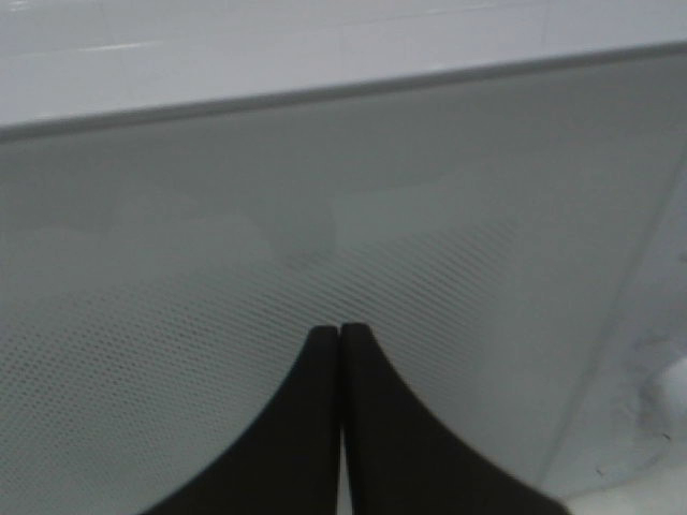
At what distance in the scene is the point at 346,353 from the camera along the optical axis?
102 mm

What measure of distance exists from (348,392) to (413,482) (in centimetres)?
3.1

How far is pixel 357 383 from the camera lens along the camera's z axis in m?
0.091

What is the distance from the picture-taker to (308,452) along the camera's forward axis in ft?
0.235

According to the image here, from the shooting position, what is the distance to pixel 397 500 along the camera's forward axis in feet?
0.193

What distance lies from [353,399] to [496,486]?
30 millimetres

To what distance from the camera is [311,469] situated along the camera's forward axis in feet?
0.221

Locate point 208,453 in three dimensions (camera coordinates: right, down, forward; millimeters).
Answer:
(-50, 83, 203)

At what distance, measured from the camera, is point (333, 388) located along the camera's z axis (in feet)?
0.305

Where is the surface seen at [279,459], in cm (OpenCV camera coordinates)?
(-0.8, 3.0, 7.0)

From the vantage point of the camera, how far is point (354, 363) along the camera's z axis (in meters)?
0.098

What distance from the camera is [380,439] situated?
0.244ft

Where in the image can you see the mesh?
(451, 247)
